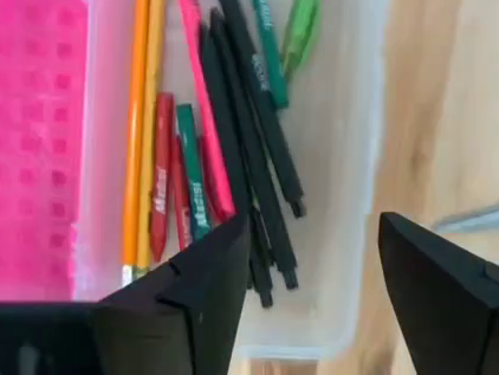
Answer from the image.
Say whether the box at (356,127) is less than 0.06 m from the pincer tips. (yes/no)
no
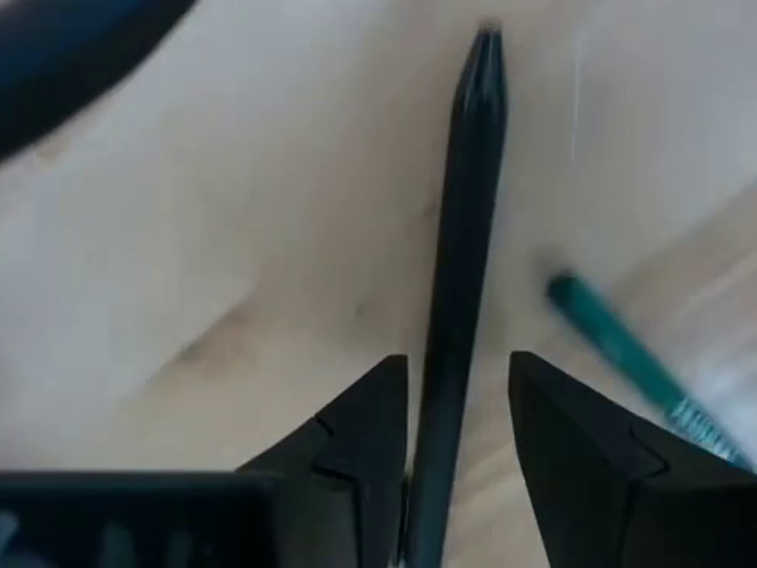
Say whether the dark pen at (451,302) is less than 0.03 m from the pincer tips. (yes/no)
yes
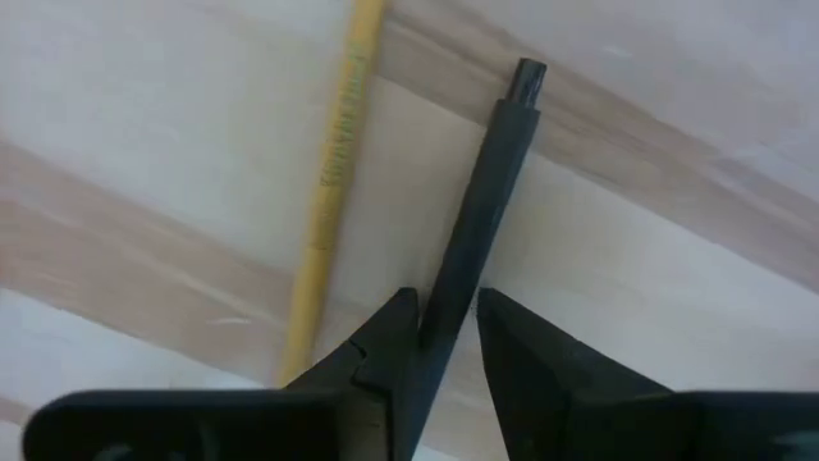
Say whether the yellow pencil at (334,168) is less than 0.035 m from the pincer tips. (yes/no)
no
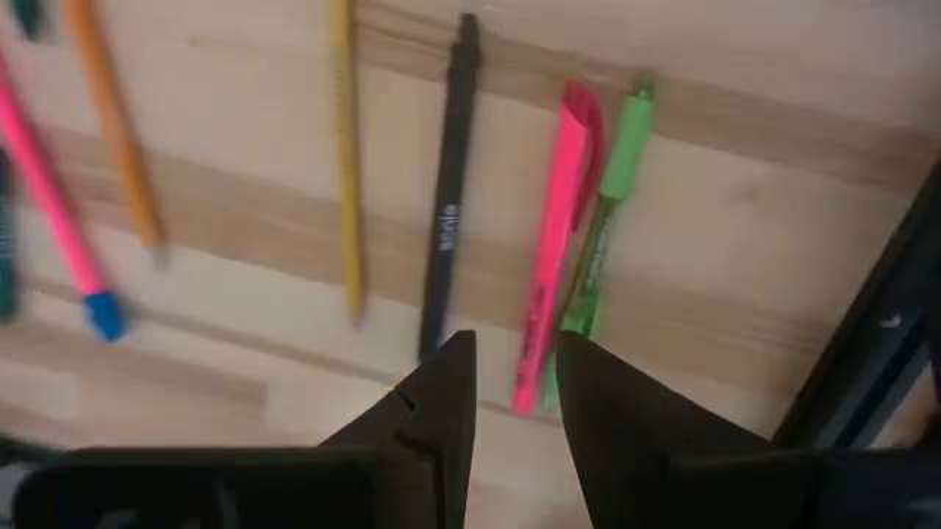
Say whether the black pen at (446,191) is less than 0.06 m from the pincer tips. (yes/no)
no
